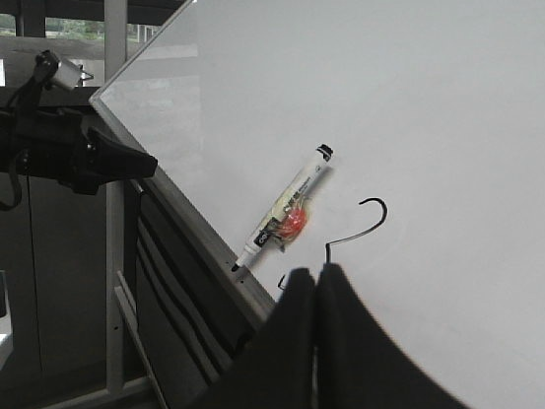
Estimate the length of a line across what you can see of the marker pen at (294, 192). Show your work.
Physical size ~ 13.7 cm
Edge pixels: (232, 271), (329, 148)
Apparent size = sqrt((329 - 232)**2 + (271 - 148)**2) = 157 px
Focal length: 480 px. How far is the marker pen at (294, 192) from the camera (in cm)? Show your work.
Distance from the camera = focal length * physical size / apparent size = 480 * 13.7 / 157 = 41.9 cm
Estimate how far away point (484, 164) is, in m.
0.362
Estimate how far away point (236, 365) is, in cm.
7.3
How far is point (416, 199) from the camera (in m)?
0.379
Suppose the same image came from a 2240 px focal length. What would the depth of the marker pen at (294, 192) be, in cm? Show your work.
Distance from the camera = focal length * physical size / apparent size = 2240 * 13.7 / 157 = 195.5 cm
